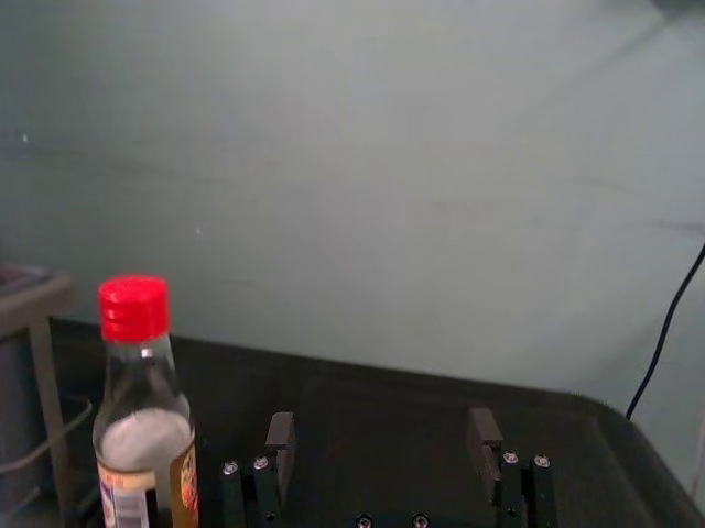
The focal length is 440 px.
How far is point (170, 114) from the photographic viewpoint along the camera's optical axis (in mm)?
751

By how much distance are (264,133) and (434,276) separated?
38.9 cm

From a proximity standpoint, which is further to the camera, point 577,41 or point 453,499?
point 577,41

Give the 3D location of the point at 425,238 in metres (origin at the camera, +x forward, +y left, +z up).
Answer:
(0.763, -0.130, 0.047)

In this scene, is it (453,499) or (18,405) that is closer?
(18,405)

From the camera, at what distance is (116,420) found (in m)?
0.210

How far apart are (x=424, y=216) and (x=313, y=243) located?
0.672ft

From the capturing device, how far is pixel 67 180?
814mm

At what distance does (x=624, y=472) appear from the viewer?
38.6 centimetres

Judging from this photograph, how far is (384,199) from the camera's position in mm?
751

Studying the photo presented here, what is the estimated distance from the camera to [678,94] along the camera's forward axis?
2.130 ft

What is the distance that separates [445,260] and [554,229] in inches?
7.44

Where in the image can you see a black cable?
(664, 331)

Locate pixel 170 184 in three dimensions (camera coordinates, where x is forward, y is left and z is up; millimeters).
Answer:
(790, 332, 148)

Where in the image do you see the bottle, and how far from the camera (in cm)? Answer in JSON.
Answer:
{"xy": [144, 441], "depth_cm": 21.2}

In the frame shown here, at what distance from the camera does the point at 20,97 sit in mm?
776

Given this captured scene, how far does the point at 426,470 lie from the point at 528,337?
0.509 metres

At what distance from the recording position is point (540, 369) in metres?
0.815

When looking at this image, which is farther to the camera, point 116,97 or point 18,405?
point 116,97
